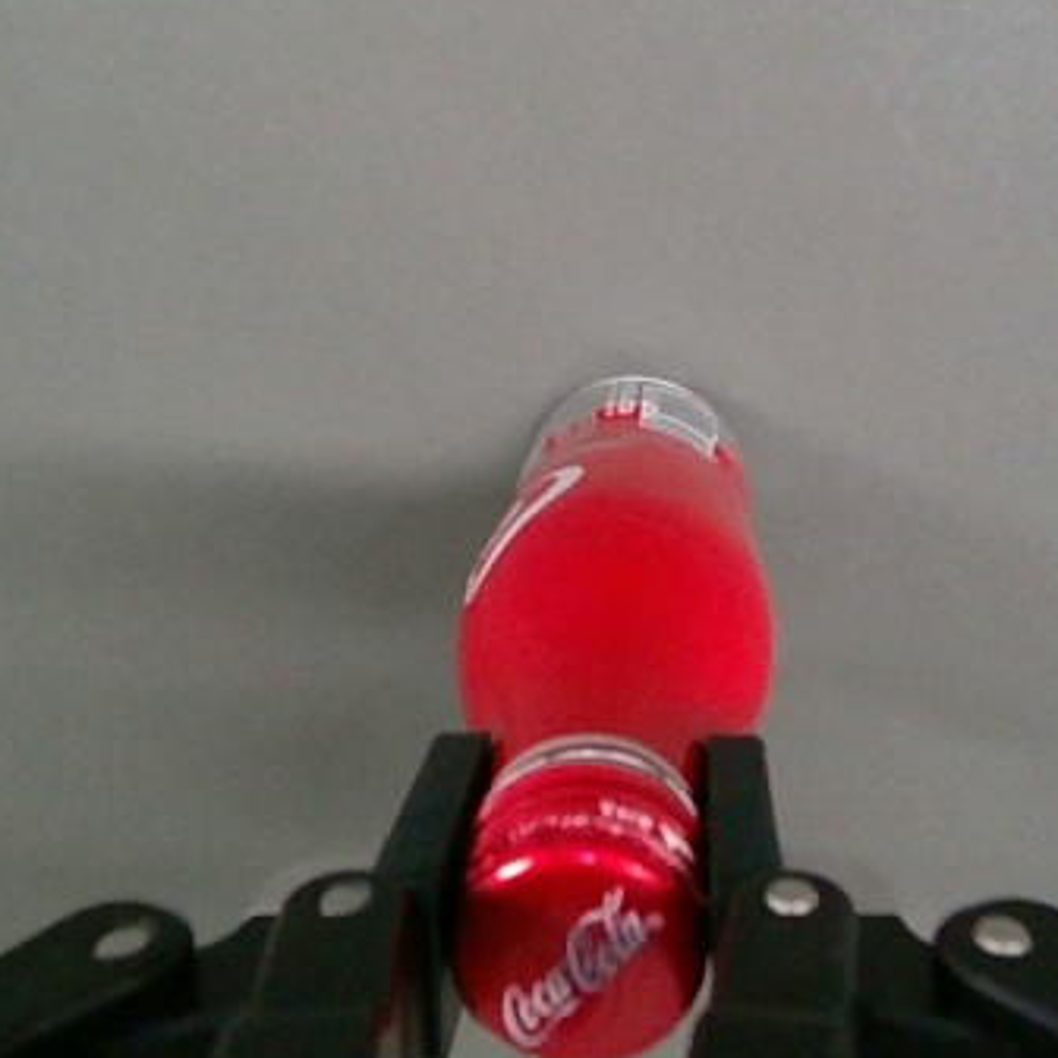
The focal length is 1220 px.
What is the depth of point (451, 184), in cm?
29.5
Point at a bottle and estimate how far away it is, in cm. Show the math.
Position in the image: (618, 647)
Opposite edges: (466, 721), (753, 724)
Span in the image = √((753 - 466)² + (724 - 721)²) = 287 px
Physical span ≈ 3.7 cm
Distance = focal length · physical span / span in the image = 1220 · 3.7 / 287 = 15.7 cm
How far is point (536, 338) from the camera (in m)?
0.303
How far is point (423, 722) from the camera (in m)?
0.323
